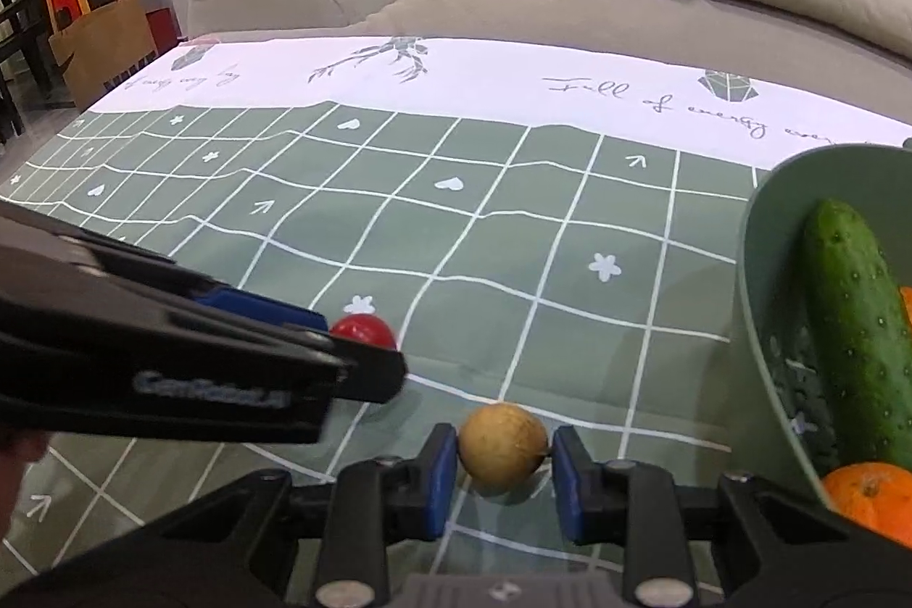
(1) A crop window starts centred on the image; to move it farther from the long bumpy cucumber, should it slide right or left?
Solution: Left
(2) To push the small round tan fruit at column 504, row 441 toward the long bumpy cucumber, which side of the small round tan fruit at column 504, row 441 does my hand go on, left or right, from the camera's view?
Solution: Left
